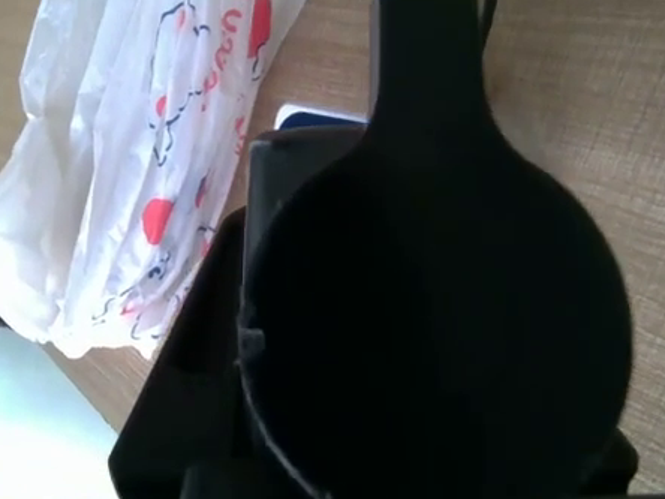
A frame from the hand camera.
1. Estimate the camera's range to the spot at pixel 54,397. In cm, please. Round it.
approx. 171cm
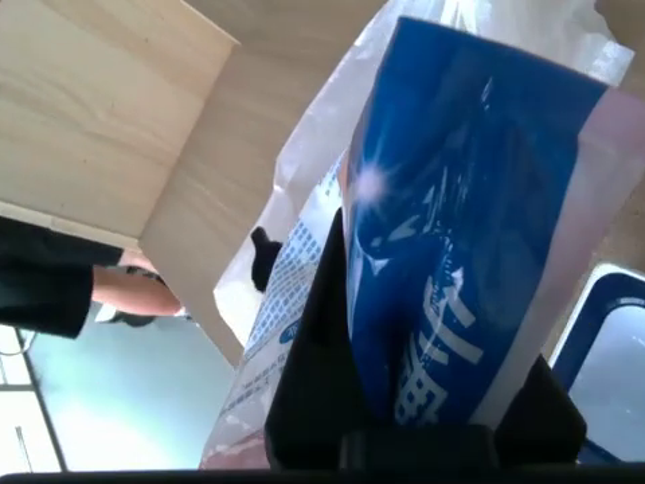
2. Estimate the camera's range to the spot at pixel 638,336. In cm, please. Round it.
approx. 19cm
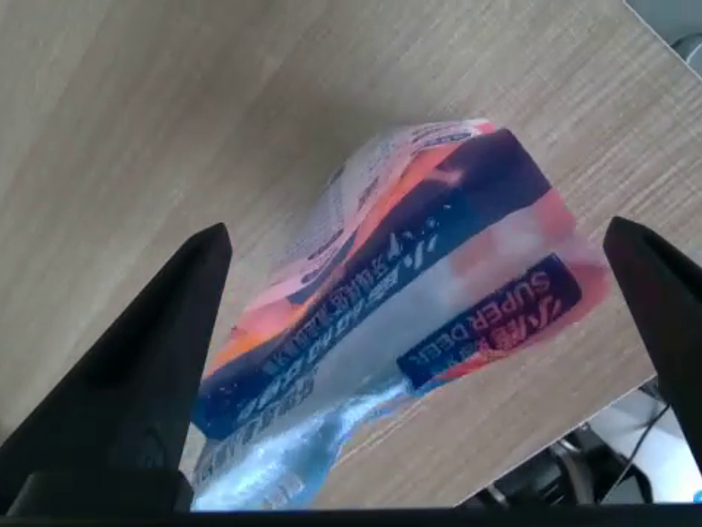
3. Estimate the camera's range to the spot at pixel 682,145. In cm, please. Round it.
approx. 22cm
